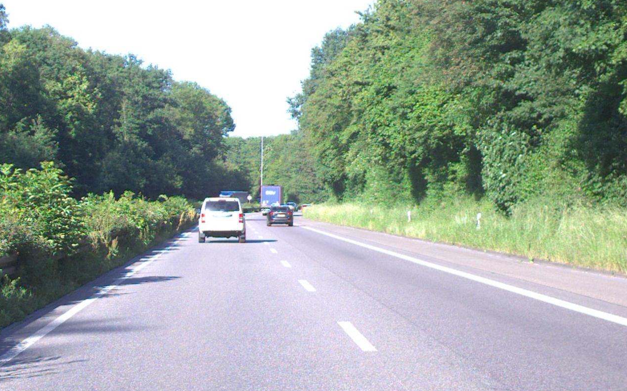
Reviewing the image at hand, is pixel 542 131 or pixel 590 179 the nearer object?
pixel 590 179

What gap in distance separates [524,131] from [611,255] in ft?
96.8

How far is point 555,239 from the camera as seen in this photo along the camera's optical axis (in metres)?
46.1

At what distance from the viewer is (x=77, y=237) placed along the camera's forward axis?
2913 cm

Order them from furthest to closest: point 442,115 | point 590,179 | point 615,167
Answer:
point 442,115
point 590,179
point 615,167

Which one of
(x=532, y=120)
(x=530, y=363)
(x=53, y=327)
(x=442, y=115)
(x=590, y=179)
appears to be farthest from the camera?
(x=442, y=115)

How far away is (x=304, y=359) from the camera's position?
17.2 metres

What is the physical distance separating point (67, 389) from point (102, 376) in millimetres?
1063

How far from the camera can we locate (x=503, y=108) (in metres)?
66.3

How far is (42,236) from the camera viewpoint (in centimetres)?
2504

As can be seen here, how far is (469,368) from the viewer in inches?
643

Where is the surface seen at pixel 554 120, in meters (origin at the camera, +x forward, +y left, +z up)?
(67.44, -9.48, 2.94)

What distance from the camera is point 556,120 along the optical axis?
222ft

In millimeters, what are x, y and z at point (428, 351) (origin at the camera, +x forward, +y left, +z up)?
(18366, -1239, -1664)

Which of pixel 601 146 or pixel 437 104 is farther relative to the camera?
pixel 437 104

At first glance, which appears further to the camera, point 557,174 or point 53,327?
point 557,174

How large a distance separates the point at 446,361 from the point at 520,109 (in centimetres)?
4978

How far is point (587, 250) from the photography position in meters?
41.1

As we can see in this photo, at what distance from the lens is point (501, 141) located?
67857 mm

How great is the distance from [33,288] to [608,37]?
22.1 metres

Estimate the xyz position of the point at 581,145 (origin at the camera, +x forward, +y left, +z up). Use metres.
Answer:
(53.06, -8.29, 1.53)

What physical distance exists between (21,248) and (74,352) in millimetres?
6178

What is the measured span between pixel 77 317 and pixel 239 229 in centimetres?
4140
